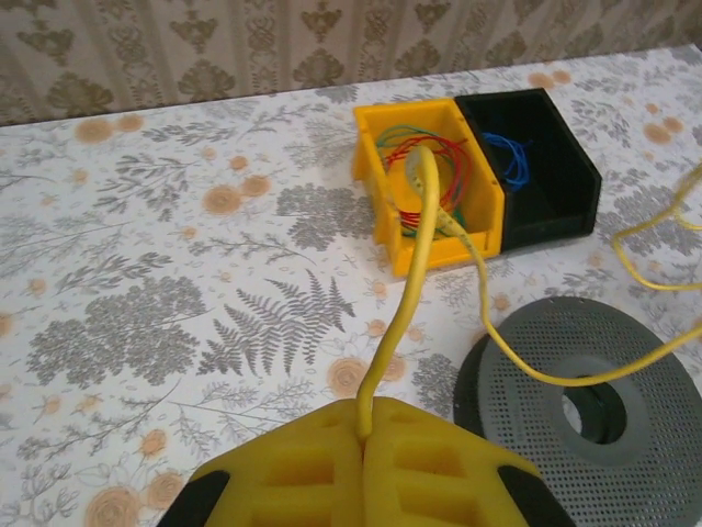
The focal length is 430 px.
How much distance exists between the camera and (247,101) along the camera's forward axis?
0.547 m

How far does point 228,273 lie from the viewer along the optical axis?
1.428 feet

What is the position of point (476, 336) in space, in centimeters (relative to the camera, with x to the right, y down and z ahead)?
(12.4, 7.4, 43.6)

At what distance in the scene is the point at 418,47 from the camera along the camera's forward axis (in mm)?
567

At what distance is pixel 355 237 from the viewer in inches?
18.62

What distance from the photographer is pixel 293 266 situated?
448 millimetres

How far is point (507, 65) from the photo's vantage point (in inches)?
25.41

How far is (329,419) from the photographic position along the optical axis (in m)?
0.081

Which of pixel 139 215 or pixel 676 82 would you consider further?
pixel 676 82

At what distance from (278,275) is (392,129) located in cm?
20.8

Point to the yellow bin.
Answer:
(439, 247)

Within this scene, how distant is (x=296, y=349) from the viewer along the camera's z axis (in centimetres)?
40.8

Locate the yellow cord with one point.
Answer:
(415, 281)

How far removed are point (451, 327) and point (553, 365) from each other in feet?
0.348

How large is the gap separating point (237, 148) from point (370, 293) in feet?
0.785

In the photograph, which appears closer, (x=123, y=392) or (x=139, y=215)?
(x=123, y=392)

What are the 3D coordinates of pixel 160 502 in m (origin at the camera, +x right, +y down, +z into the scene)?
(-0.155, 0.190, 0.338)

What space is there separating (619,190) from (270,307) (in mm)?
471
